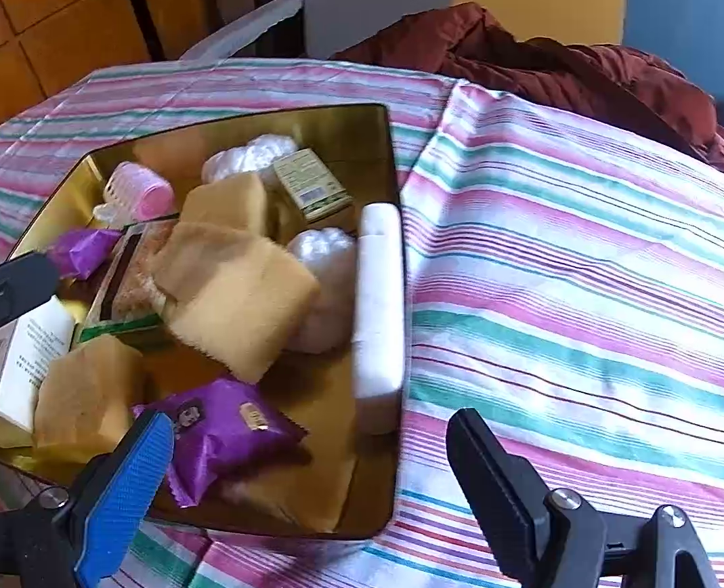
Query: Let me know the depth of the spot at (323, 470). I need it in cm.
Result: 18.5 cm
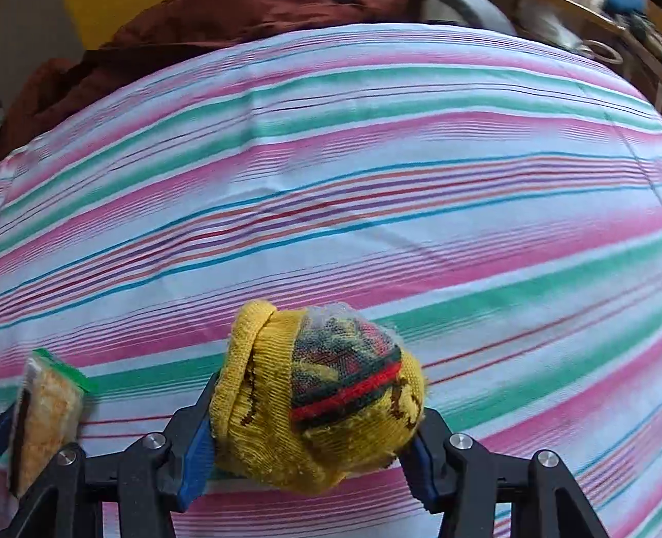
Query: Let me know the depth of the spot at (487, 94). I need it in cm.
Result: 24.8 cm
